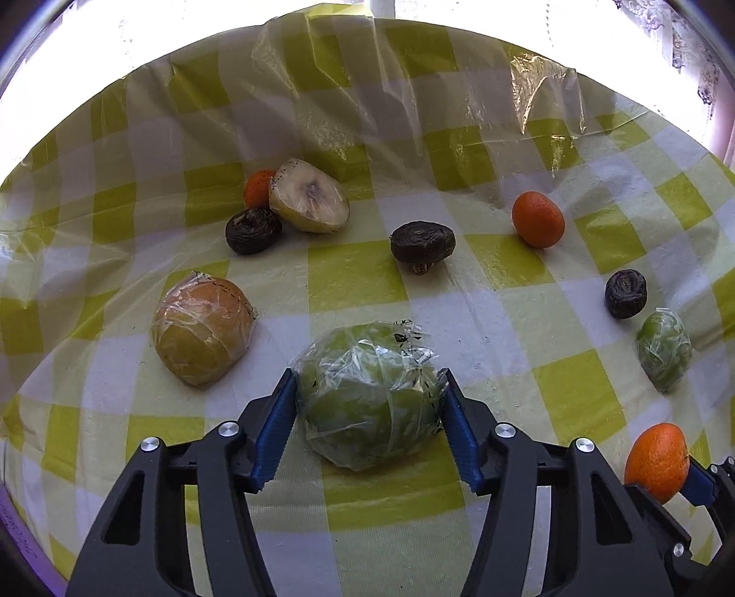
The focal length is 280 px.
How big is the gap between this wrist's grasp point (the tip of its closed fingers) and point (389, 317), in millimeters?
39

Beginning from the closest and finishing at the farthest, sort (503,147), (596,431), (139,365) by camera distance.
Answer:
(596,431)
(139,365)
(503,147)

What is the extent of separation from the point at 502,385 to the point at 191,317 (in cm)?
15.8

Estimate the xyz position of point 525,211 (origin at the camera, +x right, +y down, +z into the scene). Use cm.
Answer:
(11.6, -7.0, 18.0)

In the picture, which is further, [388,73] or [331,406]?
[388,73]

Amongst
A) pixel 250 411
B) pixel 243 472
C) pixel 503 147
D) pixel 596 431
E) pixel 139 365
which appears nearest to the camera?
pixel 243 472

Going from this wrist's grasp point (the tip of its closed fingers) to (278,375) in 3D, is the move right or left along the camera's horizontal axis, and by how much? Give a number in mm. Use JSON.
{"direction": "left", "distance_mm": 45}

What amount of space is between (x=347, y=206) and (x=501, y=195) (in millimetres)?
140

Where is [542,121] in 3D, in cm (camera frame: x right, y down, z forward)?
(17.6, -18.7, 20.1)

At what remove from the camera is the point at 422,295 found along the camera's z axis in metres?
0.166

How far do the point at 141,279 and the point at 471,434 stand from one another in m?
0.247

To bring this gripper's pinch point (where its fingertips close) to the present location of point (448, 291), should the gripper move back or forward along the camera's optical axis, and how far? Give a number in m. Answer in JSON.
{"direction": "forward", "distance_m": 0.037}

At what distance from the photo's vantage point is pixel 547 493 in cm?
9.1

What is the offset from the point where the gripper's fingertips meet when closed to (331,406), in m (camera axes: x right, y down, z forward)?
(-0.013, 0.001, -0.036)

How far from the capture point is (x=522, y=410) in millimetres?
119

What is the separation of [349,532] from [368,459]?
36 mm

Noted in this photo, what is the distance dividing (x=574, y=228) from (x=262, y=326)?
10.19 inches

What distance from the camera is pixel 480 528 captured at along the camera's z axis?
8.6 centimetres

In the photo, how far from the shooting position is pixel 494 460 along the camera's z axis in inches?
2.58

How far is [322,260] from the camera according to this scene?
0.606 ft

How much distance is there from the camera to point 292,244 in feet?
0.641

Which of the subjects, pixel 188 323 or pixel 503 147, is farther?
pixel 503 147

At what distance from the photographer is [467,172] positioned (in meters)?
0.224

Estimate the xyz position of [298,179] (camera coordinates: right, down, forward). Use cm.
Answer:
(-5.0, -8.9, 18.4)

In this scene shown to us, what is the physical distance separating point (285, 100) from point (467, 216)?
181 mm

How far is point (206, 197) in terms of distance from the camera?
0.693 ft

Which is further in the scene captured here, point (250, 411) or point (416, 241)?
point (416, 241)
